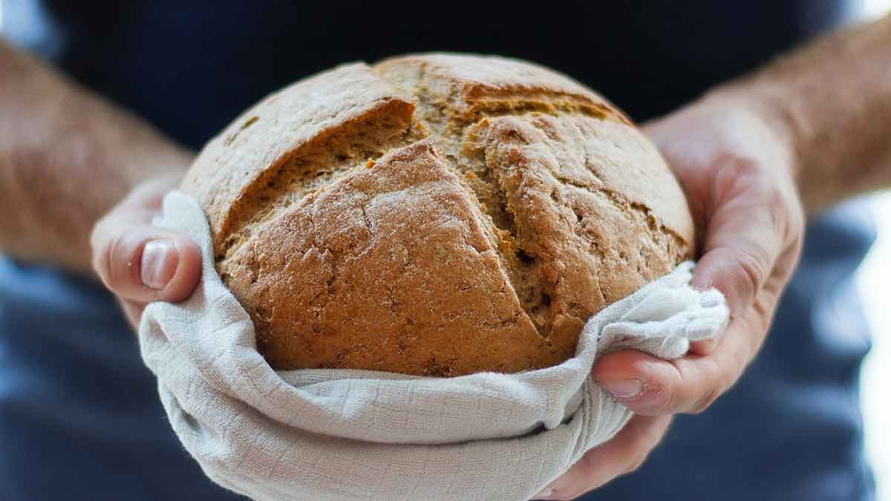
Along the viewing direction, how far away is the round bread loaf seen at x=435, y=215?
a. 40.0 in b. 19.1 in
b
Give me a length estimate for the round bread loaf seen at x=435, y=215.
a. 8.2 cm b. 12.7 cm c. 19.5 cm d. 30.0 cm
c
